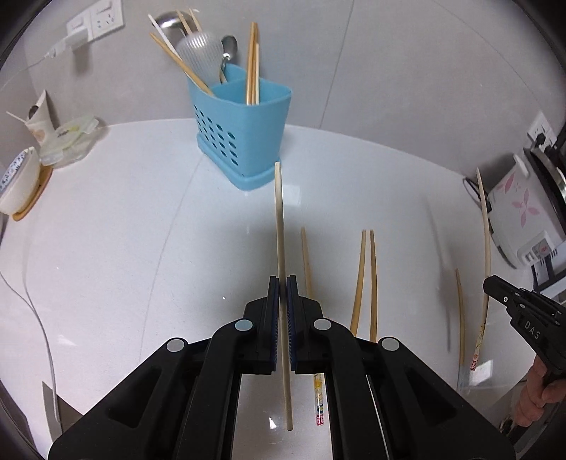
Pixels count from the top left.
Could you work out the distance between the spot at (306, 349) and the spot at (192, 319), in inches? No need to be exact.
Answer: I'd say 7 inches.
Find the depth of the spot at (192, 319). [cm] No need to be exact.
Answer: It's roughly 21 centimeters from the lens.
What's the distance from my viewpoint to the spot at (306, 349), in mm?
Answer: Roughly 70 millimeters from the viewpoint.
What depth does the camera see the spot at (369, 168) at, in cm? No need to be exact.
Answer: It's roughly 36 centimeters from the lens.
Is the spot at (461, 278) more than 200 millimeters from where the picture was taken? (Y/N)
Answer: Y
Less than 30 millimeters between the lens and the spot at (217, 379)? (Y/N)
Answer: N
